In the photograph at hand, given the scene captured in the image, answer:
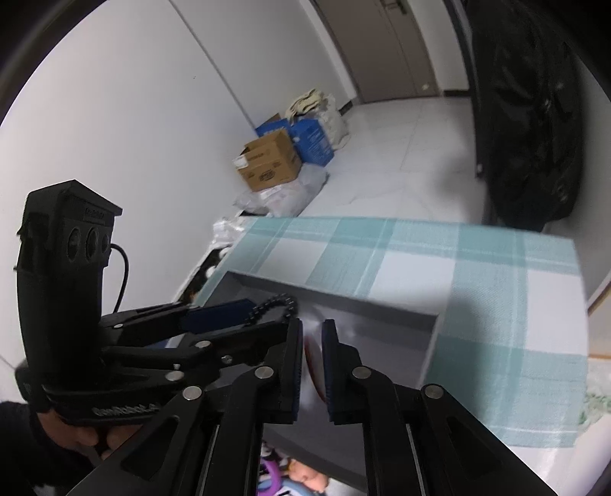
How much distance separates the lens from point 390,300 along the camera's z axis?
19.3 centimetres

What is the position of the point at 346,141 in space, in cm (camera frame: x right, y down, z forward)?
(23.9, -83.7, 143.7)

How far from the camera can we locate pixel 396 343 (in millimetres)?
159

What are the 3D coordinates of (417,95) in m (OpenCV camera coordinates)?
(1.007, -1.597, 1.634)

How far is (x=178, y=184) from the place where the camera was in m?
0.903

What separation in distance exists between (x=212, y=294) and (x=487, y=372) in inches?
9.04

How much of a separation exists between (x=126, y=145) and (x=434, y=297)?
1.116 m

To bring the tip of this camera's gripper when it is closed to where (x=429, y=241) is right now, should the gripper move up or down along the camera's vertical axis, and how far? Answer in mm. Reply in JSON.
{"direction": "up", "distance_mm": 59}

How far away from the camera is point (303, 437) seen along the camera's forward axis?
0.139m

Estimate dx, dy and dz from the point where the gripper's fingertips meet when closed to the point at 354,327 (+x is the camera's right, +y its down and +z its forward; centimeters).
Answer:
(3.1, 1.0, 3.9)

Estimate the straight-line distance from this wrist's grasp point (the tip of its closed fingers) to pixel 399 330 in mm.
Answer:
57

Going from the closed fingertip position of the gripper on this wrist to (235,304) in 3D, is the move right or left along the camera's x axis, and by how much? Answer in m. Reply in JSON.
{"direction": "left", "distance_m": 0.055}

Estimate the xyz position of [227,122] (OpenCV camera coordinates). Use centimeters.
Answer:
(-43.8, -74.8, 101.6)

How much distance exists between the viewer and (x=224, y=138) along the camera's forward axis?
1030mm

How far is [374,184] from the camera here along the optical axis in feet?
3.353

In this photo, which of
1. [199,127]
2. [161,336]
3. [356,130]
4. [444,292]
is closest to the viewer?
[161,336]

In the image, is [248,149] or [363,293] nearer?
[363,293]

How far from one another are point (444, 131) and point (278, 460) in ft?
5.252

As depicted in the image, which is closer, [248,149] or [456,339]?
[456,339]

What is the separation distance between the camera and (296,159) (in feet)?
3.573

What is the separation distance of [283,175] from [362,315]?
1029 mm

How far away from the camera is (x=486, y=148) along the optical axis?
0.306 meters

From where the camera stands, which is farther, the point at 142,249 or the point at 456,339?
the point at 142,249

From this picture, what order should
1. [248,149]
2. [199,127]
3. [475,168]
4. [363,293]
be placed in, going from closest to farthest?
1. [363,293]
2. [475,168]
3. [199,127]
4. [248,149]

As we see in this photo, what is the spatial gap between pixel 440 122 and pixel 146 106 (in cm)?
169.7

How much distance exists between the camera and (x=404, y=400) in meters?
0.065

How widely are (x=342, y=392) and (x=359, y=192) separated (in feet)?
3.428
